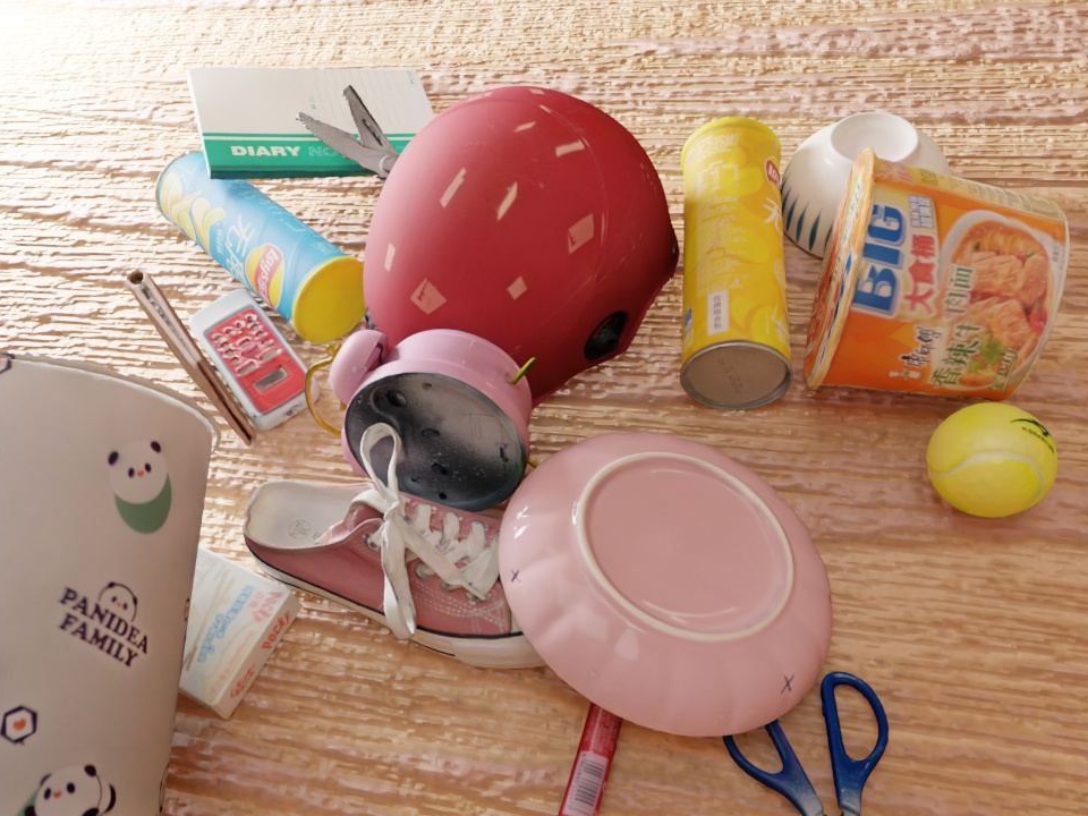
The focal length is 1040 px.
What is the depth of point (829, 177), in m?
0.704
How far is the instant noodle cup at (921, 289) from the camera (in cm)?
62.9
